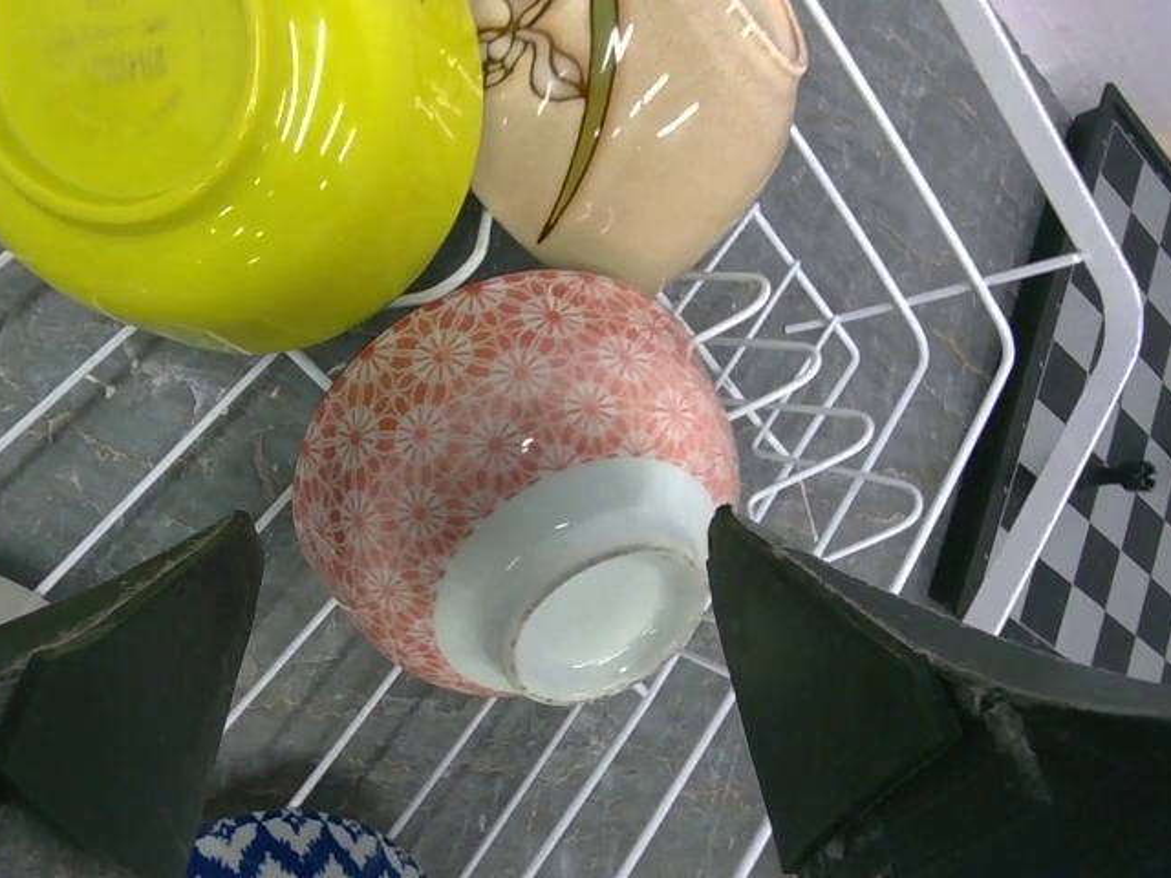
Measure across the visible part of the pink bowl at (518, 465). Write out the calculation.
True size ≈ 10.0 cm
Edge pixels: (458, 688), (574, 273)
Size in pixels = √((574 − 458)² + (688 − 273)²) = 431 px
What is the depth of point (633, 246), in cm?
19.4
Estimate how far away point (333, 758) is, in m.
0.248
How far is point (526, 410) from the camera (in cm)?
15.9
